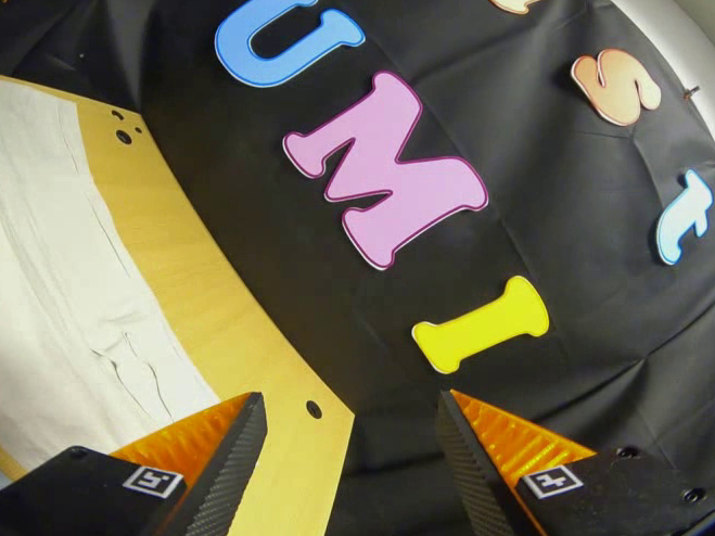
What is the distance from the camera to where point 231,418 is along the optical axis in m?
0.118

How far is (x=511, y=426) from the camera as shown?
105mm

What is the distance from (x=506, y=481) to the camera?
7.4cm

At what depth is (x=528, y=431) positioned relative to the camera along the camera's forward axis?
9.9 cm

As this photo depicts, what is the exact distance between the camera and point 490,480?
0.249 ft

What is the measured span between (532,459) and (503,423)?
0.085 ft

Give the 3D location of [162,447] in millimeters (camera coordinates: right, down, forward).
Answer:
(-63, 69, 87)

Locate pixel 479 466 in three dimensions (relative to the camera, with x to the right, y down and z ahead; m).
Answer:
(0.037, 0.069, 0.085)

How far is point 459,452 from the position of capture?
0.104 metres

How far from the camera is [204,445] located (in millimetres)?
94

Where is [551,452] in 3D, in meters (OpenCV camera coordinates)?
(0.061, 0.068, 0.083)

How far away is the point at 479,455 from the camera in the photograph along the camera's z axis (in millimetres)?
91

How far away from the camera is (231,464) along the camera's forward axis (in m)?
0.091
